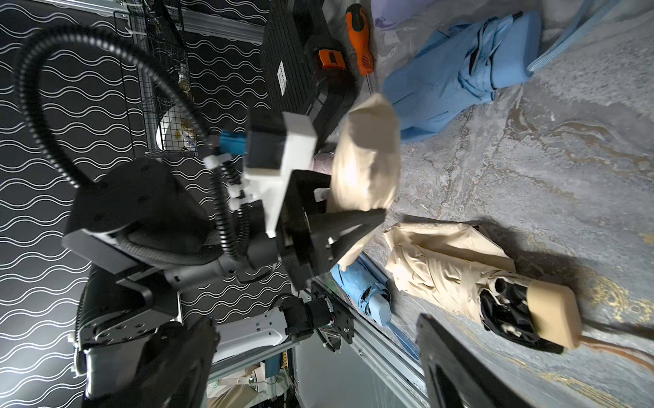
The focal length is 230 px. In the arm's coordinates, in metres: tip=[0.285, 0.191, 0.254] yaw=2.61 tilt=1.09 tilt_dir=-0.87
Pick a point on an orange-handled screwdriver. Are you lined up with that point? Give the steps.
Orange-handled screwdriver: at (361, 43)
Where the gripper would land if it went straight down: (553, 237)
Error right in the picture ≈ -0.256 m
Error up in the picture ≈ 0.245 m
Picture right, in the arm's axes = (cos(yaw), sin(yaw)) = (cos(2.61), sin(2.61)) = (-0.862, 0.507)
Picture up, in the arm's axes = (-sin(yaw), cos(yaw)) = (-0.507, -0.862)
Move = error right × picture right + error up × picture up = -0.256 × (-0.862, 0.507) + 0.245 × (-0.507, -0.862) = (0.096, -0.341) m
Goal = tip + move = (0.285, 0.191) + (0.096, -0.341) = (0.381, -0.150) m
Length of the move = √(0.096² + (-0.341)²) = 0.354 m
Lined up (within 0.02 m)? 0.354 ≥ 0.02, so no
